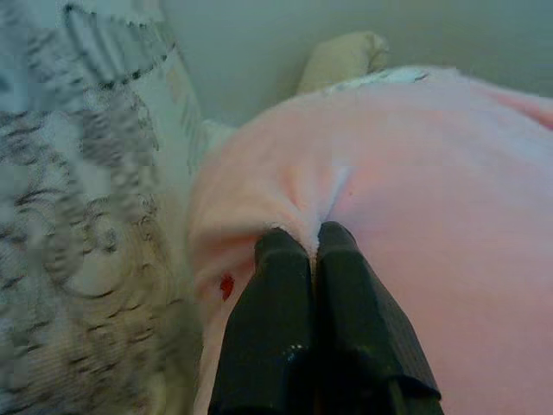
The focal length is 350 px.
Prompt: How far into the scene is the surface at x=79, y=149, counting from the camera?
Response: about 19.8 cm

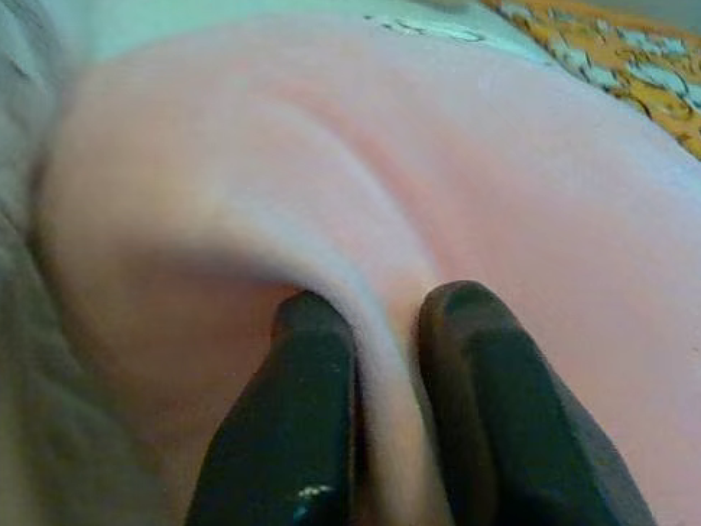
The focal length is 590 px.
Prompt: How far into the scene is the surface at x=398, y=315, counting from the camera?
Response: about 9.2 cm

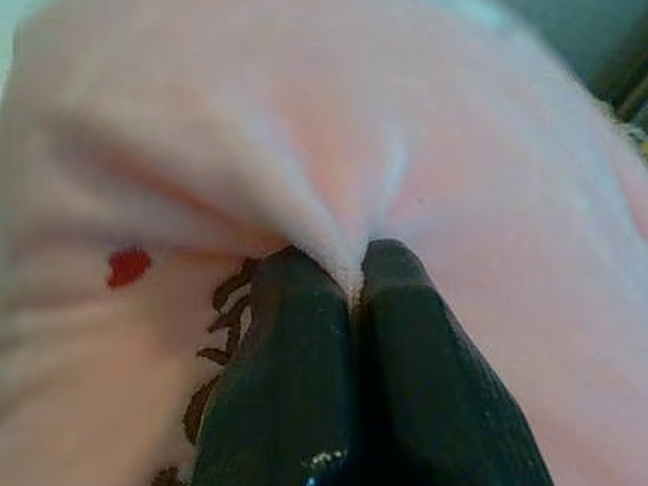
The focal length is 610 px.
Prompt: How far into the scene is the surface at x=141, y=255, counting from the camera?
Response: about 11.9 cm

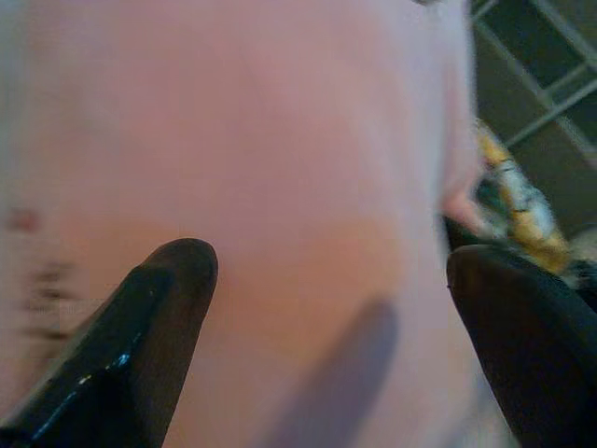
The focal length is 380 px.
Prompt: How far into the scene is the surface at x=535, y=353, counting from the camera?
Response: about 6.9 cm

